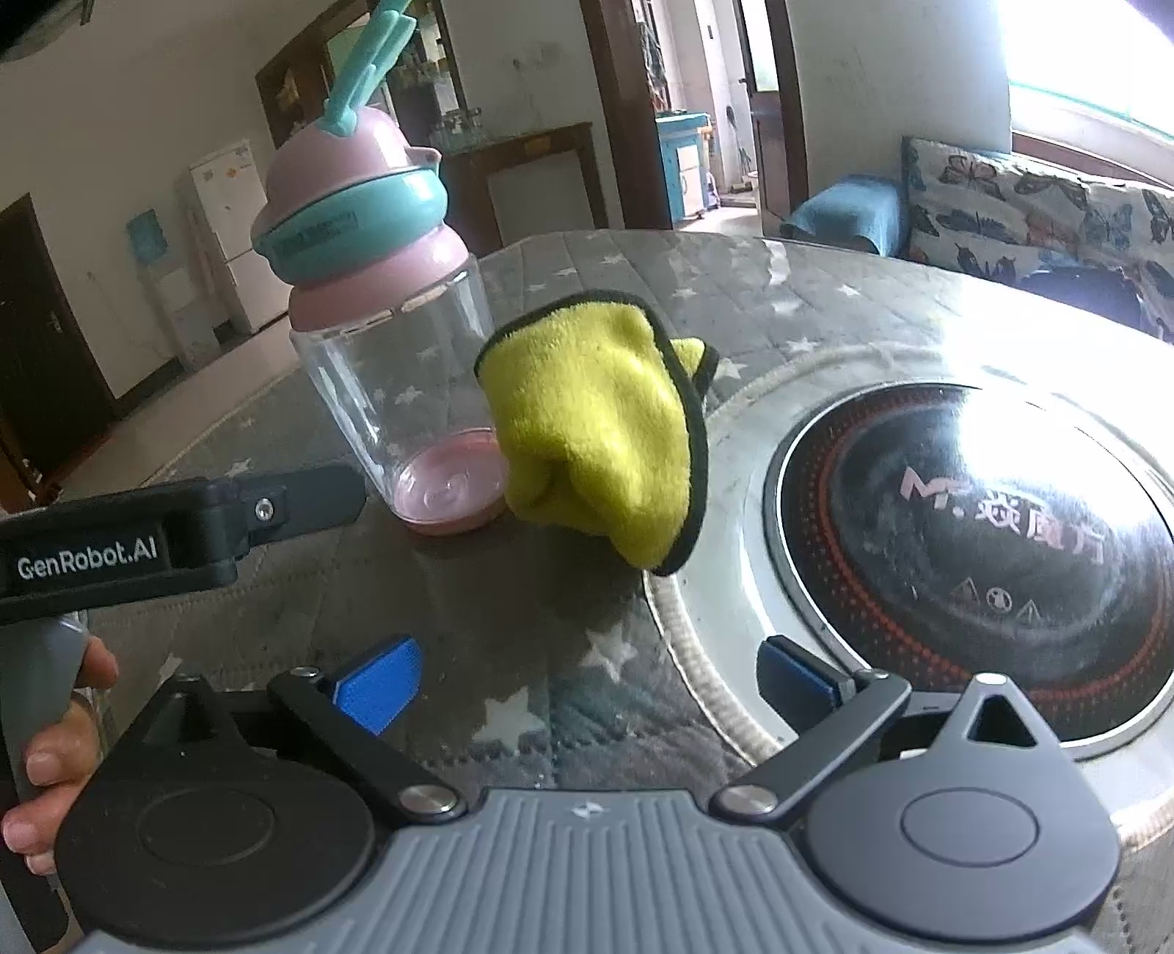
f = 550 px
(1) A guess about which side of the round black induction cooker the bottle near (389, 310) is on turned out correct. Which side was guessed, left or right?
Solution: left
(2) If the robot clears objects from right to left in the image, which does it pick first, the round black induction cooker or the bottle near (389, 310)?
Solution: the round black induction cooker
